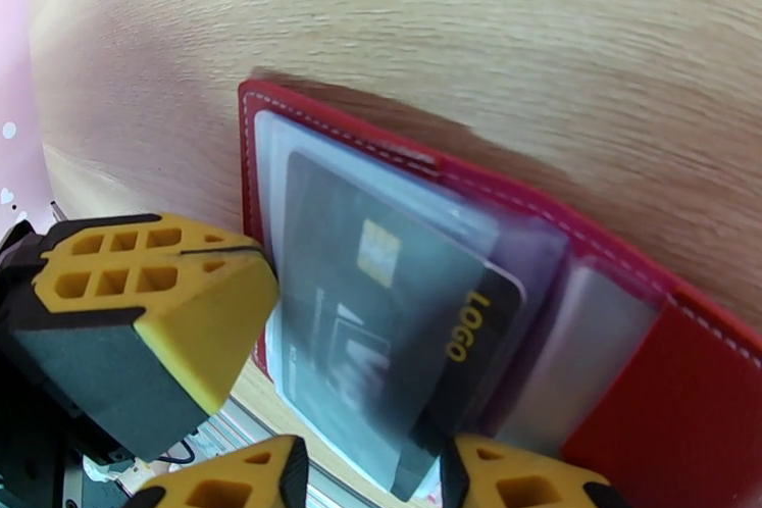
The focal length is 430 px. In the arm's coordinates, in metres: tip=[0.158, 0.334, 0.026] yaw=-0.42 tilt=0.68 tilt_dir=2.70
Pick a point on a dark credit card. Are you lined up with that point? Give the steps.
Dark credit card: at (374, 326)
Spot straight below the gripper: (402, 429)
Offset right in the image ≈ -0.010 m
Offset up in the image ≈ 0.026 m
Image right, in the arm's axes = (cos(yaw), sin(yaw)) = (cos(-0.42), sin(-0.42)) = (0.913, -0.408)
Image up, in the arm's axes = (-sin(yaw), cos(yaw)) = (0.408, 0.913)
Move = offset right × image right + offset up × image up = -0.010 × (0.913, -0.408) + 0.026 × (0.408, 0.913) = (0.001, 0.028) m
New position = tip + move = (0.158, 0.334) + (0.001, 0.028) = (0.159, 0.362) m
Length of the move = √(0.001² + 0.028²) = 0.028 m
Lined up (within 0.02 m)? 0.028 ≥ 0.02, so no
